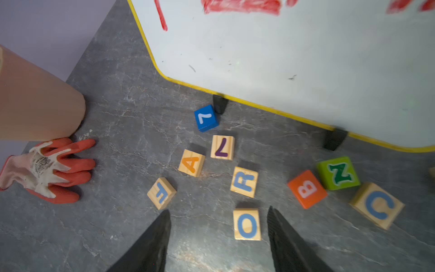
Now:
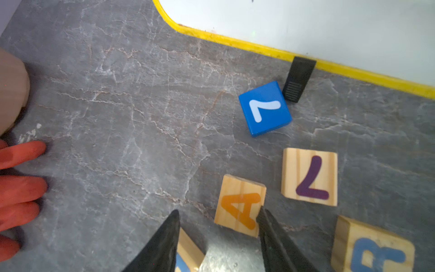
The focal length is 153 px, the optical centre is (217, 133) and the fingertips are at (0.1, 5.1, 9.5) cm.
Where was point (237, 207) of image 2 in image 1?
[188, 163]
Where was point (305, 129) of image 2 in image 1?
[226, 127]
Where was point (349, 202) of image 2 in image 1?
[242, 160]
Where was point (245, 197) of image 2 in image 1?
[192, 158]
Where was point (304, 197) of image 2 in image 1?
[218, 156]
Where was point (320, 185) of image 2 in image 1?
[224, 151]
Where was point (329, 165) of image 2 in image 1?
[229, 141]
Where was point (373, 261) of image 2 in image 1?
[242, 180]
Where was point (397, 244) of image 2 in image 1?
[252, 173]
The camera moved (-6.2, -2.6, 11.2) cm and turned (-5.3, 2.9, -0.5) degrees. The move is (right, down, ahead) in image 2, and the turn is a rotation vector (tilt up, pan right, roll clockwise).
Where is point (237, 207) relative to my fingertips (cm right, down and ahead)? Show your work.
In image 1: (188, 163)
Lens distortion: small
With the camera's turn undone = (188, 163) rotated by (5.3, -2.9, 0.5) degrees = (180, 148)
Parallax in y = 148 - 207 = -59 px
Pixels from centre = 148 - 133 = 15 px
Depth = (focal length · move down - pixels from centre · move ahead) / parallax = (153 · (-2.6) - 15 · 11.2) / (-59) = (-397.8 - 168) / (-59) = -565.8 / (-59) = 9.6 cm
Right of the camera ≈ 1.2 cm
Down from the camera ≈ 4.3 cm
Offset = (right, down, depth) - fingertips = (1.2, 4.3, 9.6) - (0.1, 5.1, 9.5) = (1.1, -0.8, 0.1) cm
Between the fingers? yes
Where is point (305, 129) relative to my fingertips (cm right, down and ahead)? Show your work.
In image 1: (226, 127)
Lens distortion: small
With the camera's turn undone = (226, 127) rotated by (5.3, -2.9, 0.5) degrees = (218, 113)
Parallax in x = 218 - 305 = -87 px
Pixels from centre = 218 - 217 = 1 px
Depth = (focal length · move right - pixels from centre · move ahead) / parallax = (153 · (-6.2) - 1 · 11.2) / (-87) = (-948.6 - 11.2) / (-87) = -959.8 / (-87) = 11.0 cm
Right of the camera = (x - centre x) · depth / focal length = (305 - 217) · 11.0 / 153 = 6.3 cm
Down from the camera = (y - centre y) · depth / focal length = (129 - 133) · 11.0 / 153 = -0.3 cm
Offset = (right, down, depth) - fingertips = (6.3, -0.3, 11.0) - (0.1, 5.1, 9.5) = (6.2, -5.4, 1.5) cm
Between the fingers? no
